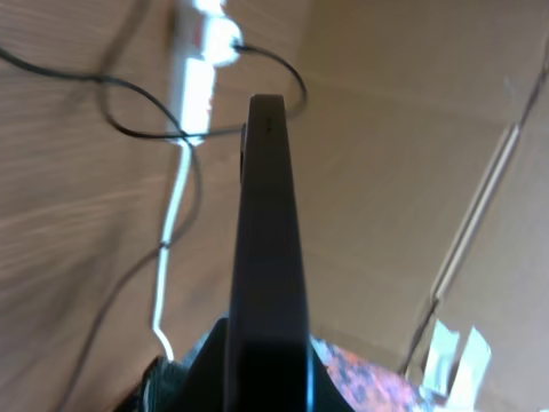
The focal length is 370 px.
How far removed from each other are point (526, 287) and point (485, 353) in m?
0.17

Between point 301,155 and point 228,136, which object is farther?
point 301,155

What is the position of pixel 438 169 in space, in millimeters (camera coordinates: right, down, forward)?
(330, -73, 774)

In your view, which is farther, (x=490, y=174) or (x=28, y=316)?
(x=490, y=174)

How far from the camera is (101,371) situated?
0.47 m

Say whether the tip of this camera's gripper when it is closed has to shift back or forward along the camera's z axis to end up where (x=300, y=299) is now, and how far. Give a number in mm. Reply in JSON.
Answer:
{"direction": "back", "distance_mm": 29}

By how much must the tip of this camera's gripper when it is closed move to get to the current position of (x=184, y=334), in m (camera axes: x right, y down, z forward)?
(-0.168, 0.217, 0.617)

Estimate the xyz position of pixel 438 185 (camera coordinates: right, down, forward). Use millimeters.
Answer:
(333, -41, 781)

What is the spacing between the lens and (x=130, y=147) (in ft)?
1.27

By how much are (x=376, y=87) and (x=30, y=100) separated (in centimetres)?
66.2

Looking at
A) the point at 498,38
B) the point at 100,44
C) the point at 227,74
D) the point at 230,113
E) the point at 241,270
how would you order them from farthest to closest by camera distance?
the point at 498,38 → the point at 230,113 → the point at 227,74 → the point at 100,44 → the point at 241,270

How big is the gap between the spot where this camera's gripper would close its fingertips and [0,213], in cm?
26.8

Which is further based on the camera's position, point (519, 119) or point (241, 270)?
point (519, 119)

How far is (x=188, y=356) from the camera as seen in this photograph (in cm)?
76.5

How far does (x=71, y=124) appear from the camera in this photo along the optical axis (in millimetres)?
306

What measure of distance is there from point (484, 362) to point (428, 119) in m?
0.54

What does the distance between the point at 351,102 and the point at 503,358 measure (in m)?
0.64

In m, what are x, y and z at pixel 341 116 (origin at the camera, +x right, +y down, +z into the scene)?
(0.141, -0.192, 0.805)

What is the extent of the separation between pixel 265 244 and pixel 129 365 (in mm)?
564

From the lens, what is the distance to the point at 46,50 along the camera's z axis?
0.863 feet

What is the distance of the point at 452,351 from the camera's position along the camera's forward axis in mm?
853

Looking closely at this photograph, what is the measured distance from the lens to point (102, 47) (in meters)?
0.31

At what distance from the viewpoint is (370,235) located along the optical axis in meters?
0.85

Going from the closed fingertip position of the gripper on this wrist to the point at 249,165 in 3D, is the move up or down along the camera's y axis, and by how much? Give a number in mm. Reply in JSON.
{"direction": "up", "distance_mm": 45}

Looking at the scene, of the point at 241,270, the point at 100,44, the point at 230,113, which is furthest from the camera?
the point at 230,113

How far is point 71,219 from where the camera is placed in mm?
340

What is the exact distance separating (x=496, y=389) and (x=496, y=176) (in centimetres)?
47.3
